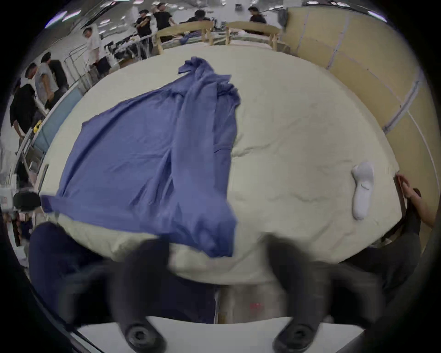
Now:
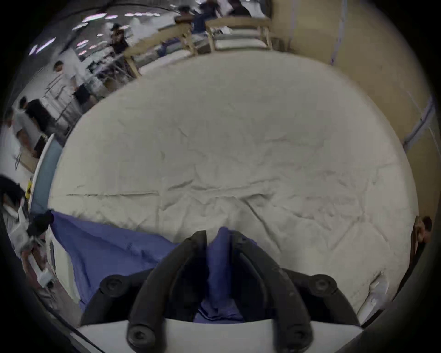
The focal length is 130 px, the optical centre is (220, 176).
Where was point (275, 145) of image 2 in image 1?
[251, 74]
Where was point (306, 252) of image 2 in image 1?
[269, 112]
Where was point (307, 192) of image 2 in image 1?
[269, 90]
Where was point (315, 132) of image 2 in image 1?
[281, 76]
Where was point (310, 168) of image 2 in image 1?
[273, 84]
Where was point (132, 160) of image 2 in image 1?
[157, 79]
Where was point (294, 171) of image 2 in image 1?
[261, 83]
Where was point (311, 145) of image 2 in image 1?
[276, 78]
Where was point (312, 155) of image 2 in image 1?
[276, 81]
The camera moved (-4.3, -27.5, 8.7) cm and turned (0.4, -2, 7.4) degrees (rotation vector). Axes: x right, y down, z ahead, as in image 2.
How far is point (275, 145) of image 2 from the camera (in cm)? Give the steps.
In image 1: (251, 74)
Lens distortion: too large to triangulate
Estimated depth ≈ 24.0 cm
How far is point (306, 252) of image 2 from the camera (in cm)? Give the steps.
In image 1: (269, 112)
Lens distortion: too large to triangulate
Estimated depth ≈ 15.9 cm
